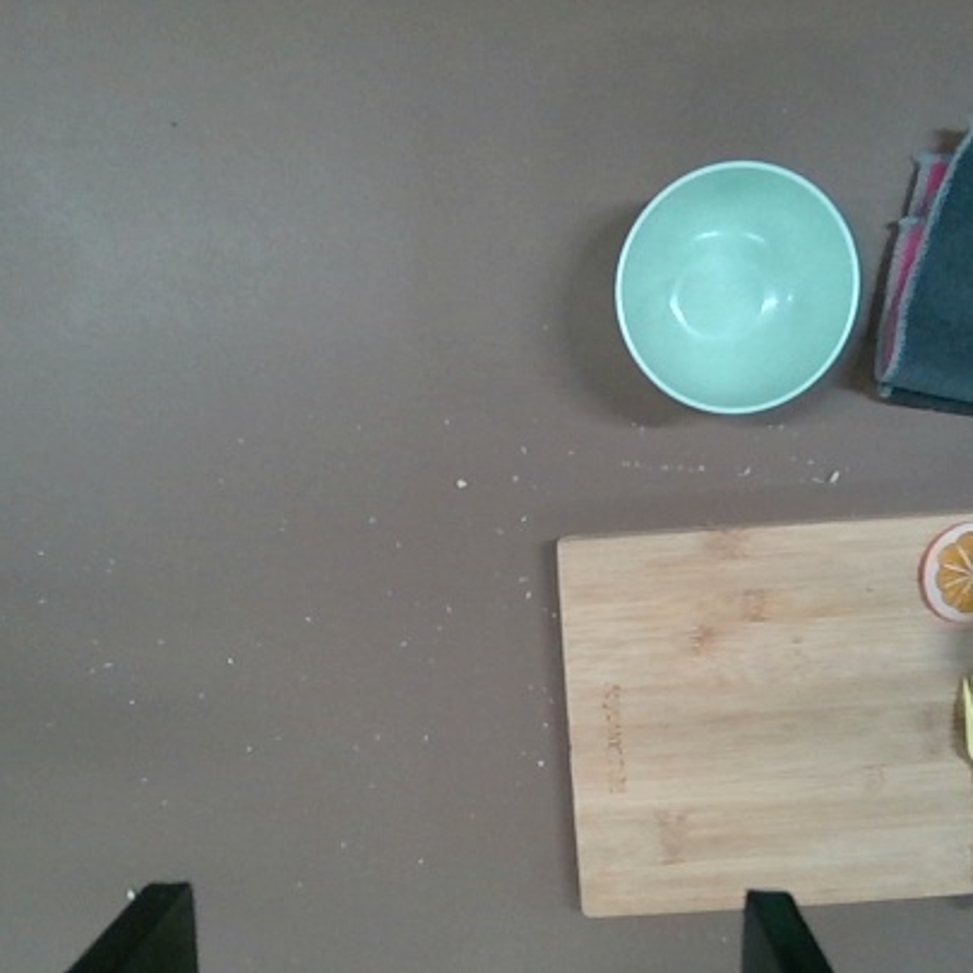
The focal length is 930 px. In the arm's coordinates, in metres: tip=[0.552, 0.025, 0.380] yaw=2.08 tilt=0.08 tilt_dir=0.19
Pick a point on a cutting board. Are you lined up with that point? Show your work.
Cutting board: pixel (765, 671)
Spot straight below the gripper: (529, 551)
Error right in the picture ~ 0.136 m
Error up in the picture ~ -0.069 m
Picture right, in the arm's axes = (cos(yaw), sin(yaw)) = (cos(2.08), sin(2.08)) = (-0.487, 0.873)
Picture up, in the arm's axes = (-sin(yaw), cos(yaw)) = (-0.873, -0.487)
Move = error right * picture right + error up * picture up = 0.136 * (-0.487, 0.873) + (-0.069) * (-0.873, -0.487) = (-0.006, 0.152) m
Goal = tip + move = (0.552, 0.025) + (-0.006, 0.152) = (0.546, 0.177) m
Length of the move = sqrt((-0.006)**2 + 0.152**2) = 0.152 m
Lined up (within 0.02 m)? 0.152 >= 0.02, so no
